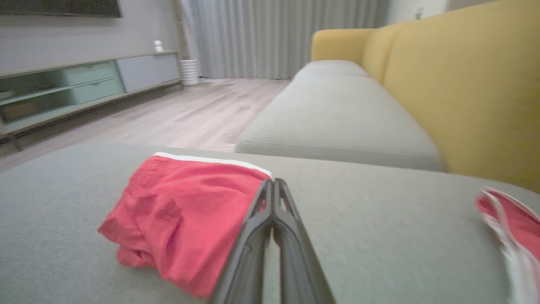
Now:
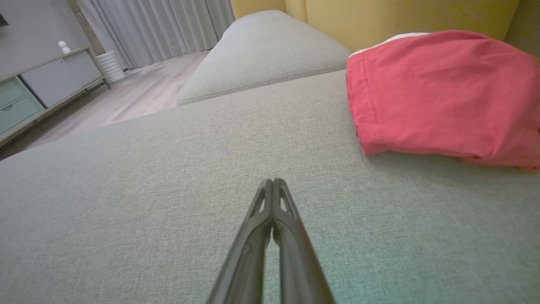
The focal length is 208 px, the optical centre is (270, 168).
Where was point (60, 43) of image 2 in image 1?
[156, 42]
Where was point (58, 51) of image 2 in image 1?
[152, 48]
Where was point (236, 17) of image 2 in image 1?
[312, 59]
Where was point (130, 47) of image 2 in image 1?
[211, 59]
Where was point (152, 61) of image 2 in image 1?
[225, 75]
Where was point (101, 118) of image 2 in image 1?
[166, 116]
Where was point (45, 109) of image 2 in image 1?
[124, 93]
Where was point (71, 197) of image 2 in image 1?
[115, 252]
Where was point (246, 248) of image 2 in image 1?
on the gripper
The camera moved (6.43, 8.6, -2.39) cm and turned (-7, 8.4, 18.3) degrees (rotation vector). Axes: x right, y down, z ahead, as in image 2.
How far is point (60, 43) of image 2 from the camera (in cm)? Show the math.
Same point in image 1: (156, 42)
Lens distortion: too large to triangulate
Depth by eye ≈ 218.4 cm
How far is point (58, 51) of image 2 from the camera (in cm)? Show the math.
Same point in image 1: (152, 48)
Lens distortion: too large to triangulate
Depth by eye ≈ 222.8 cm
